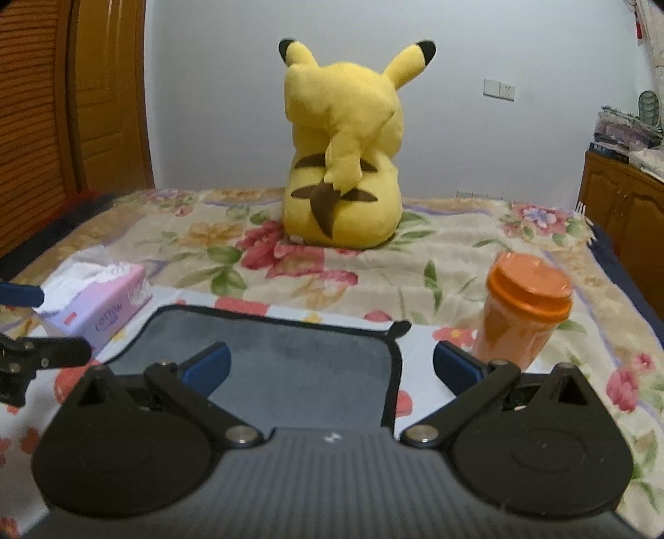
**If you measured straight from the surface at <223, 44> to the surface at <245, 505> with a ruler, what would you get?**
1801 mm

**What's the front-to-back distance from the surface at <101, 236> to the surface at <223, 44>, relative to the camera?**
644 mm

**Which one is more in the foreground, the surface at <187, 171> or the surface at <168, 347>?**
the surface at <168, 347>

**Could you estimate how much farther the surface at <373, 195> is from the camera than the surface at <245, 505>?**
498 mm

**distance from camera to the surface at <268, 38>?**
1187 mm

